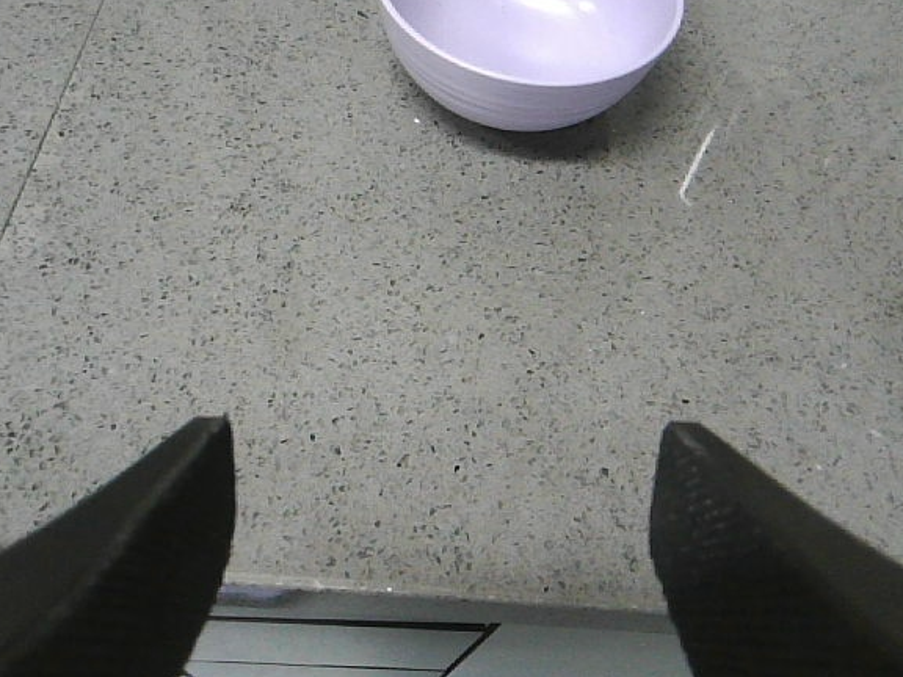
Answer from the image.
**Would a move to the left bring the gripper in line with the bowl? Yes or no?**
no

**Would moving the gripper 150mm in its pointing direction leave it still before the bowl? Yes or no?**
yes

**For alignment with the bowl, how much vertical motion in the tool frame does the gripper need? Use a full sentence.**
Looking through the wrist camera, the vertical separation between the gripper's forward line and the bowl is 48mm up.

